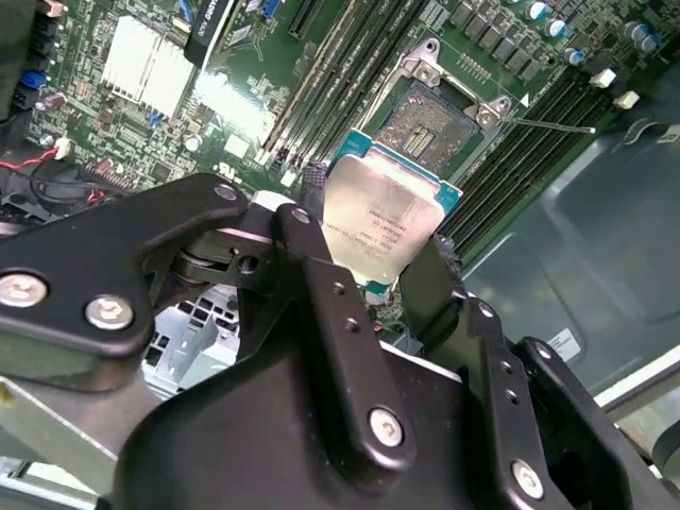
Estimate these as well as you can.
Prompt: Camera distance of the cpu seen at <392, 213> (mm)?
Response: That's 143 millimeters.

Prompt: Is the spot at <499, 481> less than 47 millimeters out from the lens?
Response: No

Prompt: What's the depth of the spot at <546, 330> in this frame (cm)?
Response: The camera is 22.5 centimeters from the spot at <546, 330>.

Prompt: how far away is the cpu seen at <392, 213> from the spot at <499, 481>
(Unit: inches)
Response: Looks like 3.7 inches.

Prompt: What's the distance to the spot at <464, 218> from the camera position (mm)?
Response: The depth is 293 millimeters.

